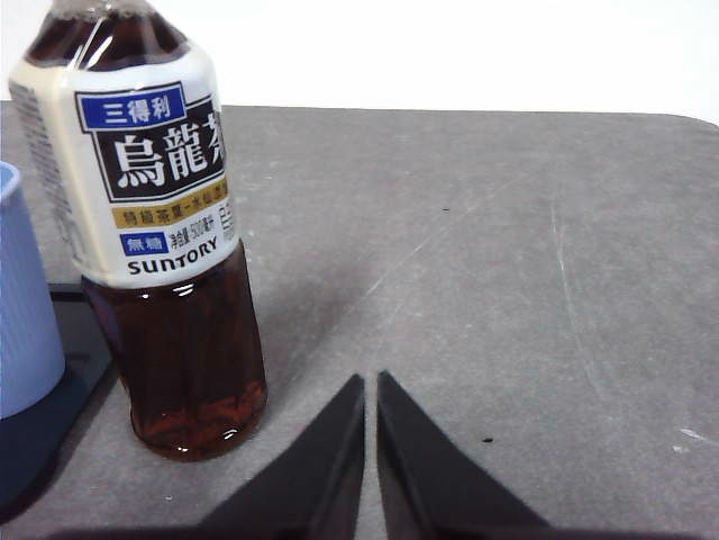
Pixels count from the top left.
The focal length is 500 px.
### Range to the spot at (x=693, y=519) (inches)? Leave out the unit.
8.5

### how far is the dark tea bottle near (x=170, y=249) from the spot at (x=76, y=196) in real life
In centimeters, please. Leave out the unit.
3.2

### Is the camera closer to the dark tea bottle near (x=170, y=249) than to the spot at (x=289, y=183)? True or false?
true

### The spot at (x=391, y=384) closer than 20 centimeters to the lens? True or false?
true

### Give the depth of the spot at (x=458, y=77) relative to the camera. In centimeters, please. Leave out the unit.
65.6

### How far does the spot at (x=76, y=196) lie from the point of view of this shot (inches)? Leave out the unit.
6.4

